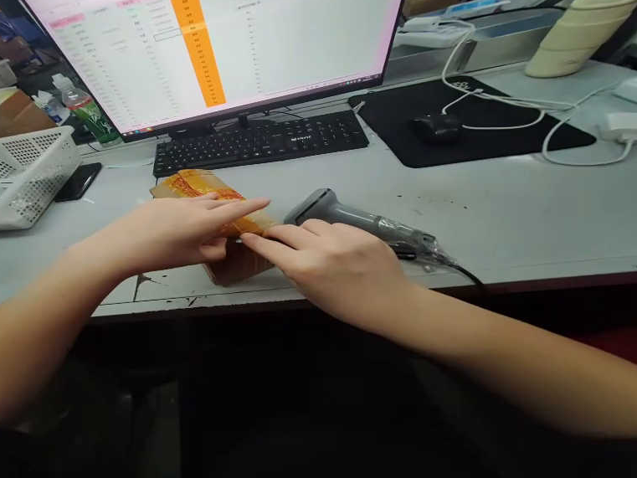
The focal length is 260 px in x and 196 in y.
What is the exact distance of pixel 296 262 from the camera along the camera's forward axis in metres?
0.208

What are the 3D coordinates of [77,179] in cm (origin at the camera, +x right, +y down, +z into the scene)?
(-59.5, -19.9, 50.5)

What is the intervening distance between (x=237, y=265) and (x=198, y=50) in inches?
18.39

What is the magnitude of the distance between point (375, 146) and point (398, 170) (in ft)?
0.303

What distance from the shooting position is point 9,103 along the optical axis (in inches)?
18.68

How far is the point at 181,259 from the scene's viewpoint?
201mm

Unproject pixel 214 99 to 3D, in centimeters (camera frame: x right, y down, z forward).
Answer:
(-18.5, -35.8, 45.5)

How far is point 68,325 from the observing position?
15.7cm

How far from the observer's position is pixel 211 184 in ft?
1.007

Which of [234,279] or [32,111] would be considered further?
[32,111]

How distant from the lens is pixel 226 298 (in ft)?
1.122

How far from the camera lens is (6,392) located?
0.133 meters

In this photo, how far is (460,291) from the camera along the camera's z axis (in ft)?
1.318

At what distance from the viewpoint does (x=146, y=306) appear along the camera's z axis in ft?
1.038

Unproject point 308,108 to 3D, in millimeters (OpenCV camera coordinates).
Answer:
(-19, -429, 666)

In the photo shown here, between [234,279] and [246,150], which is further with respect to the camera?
[246,150]

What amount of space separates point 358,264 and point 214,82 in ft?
1.630

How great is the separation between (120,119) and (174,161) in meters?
0.153

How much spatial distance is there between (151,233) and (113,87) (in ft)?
1.516

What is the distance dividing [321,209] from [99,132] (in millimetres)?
712
